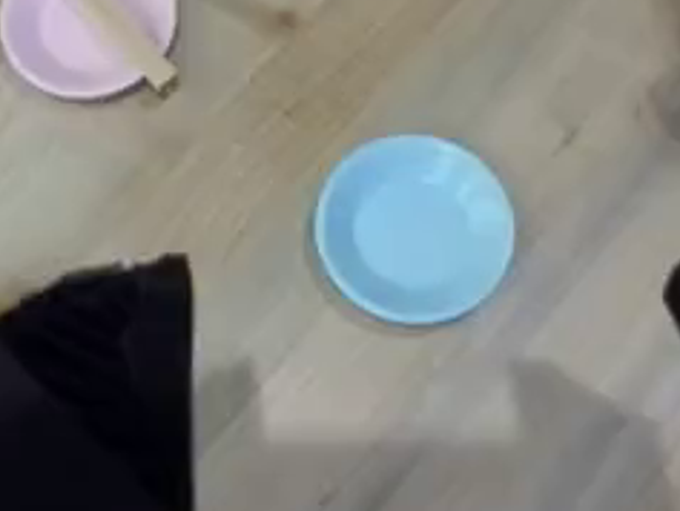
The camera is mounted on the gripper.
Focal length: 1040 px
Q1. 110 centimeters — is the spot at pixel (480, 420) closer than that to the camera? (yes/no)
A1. Yes

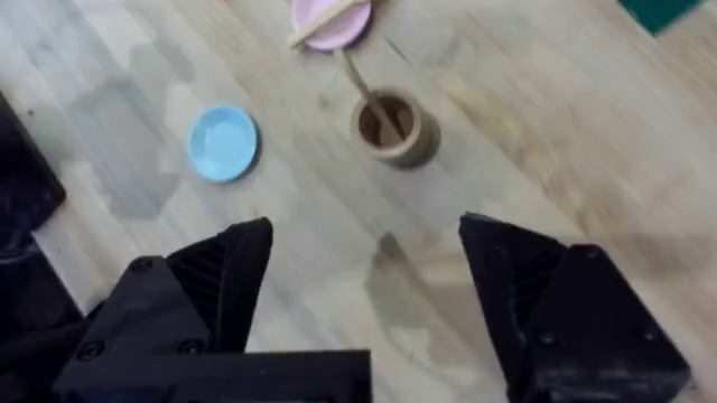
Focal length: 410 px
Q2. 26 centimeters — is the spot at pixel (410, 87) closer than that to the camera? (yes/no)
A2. No

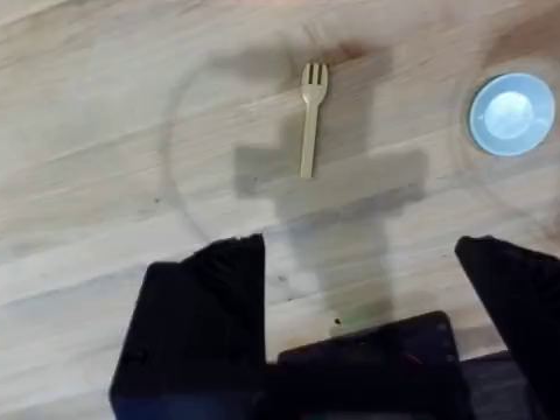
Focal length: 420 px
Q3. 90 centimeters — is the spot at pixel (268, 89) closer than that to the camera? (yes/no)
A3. Yes

